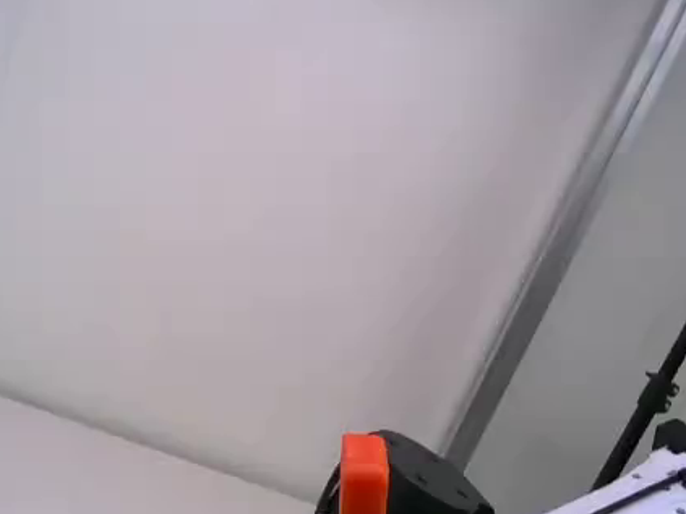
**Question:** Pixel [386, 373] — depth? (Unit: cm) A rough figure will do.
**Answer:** 95

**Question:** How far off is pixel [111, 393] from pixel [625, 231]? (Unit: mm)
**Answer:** 796

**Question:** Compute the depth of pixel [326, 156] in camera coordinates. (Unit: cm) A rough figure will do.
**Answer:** 89

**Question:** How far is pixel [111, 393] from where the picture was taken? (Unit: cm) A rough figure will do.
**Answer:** 97

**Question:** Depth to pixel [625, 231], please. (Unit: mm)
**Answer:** 882

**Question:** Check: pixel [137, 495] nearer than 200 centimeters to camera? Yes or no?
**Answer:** Yes.

